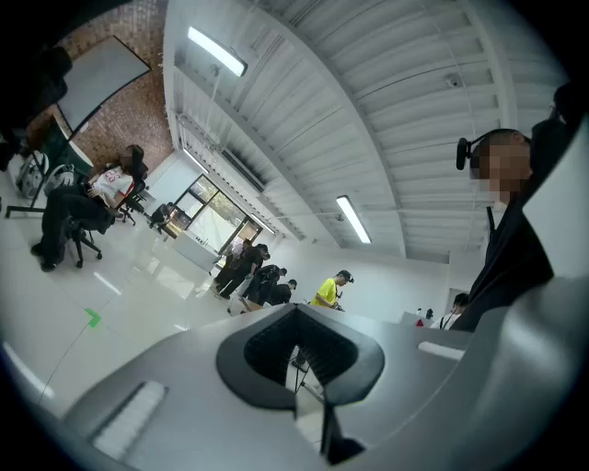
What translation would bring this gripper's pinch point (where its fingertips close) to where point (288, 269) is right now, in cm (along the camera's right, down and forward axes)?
(-17.1, 112.4, 424.8)

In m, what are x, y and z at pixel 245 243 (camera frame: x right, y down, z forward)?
(-1.371, 0.281, 3.802)

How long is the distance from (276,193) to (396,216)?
283.8 centimetres

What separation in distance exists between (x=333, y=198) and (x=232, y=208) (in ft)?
13.976

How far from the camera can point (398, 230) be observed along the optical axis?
1991 millimetres

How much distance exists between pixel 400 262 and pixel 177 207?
6.698 meters

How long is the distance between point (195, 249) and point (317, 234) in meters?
3.694

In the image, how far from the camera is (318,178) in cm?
237.0

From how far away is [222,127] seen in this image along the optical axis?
2.363 meters

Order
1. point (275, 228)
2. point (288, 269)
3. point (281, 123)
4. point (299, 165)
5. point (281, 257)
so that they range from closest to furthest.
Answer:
1. point (281, 123)
2. point (299, 165)
3. point (288, 269)
4. point (281, 257)
5. point (275, 228)

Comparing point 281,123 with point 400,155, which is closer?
point 400,155

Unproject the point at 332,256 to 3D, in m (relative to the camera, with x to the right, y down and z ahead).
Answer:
(1.064, 0.621, 3.662)

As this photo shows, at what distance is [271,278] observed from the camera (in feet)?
8.011

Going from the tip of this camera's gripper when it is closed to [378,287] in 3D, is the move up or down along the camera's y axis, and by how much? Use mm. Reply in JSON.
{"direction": "down", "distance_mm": 1012}

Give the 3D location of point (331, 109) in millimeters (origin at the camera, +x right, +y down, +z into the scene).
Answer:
(447, -1461, 1266)

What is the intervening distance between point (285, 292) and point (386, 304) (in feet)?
6.255

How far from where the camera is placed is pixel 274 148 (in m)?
2.296

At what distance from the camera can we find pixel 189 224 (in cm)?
434.6

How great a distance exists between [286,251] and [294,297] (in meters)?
1.988

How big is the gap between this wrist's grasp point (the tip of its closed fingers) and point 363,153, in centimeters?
201.9

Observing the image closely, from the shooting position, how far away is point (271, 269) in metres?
2.633

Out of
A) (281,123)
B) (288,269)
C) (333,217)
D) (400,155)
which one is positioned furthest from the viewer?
(288,269)

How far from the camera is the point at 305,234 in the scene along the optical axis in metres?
4.835

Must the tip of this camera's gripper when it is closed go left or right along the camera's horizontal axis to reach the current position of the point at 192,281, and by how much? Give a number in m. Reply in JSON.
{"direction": "left", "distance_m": 2.082}

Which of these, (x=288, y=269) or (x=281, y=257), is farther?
(x=281, y=257)

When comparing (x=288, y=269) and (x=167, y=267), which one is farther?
(x=288, y=269)

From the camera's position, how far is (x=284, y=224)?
15.205 ft
